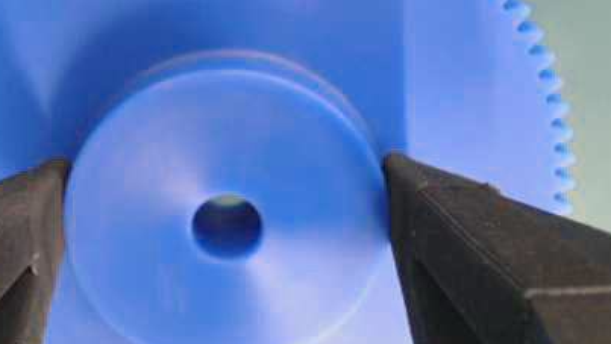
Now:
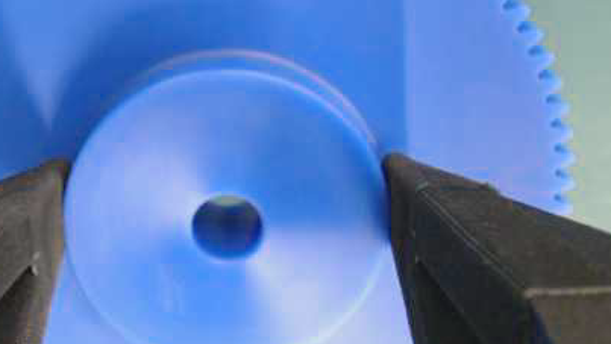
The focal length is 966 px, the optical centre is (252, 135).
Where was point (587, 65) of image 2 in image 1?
hidden
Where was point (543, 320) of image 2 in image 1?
on the gripper
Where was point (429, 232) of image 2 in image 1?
on the gripper
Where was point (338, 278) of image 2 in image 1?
moved
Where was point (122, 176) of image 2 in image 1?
moved
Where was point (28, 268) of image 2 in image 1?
on the gripper
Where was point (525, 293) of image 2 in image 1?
on the gripper
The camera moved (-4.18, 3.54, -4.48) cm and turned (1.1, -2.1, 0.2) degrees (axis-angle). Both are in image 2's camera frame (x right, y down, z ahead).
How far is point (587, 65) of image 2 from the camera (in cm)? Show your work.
In image 1: hidden, so can't triangulate
Estimated depth ≈ 28.9 cm
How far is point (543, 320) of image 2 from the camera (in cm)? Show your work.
In image 1: it moves with the camera, so can't triangulate
Estimated depth ≈ 9.6 cm
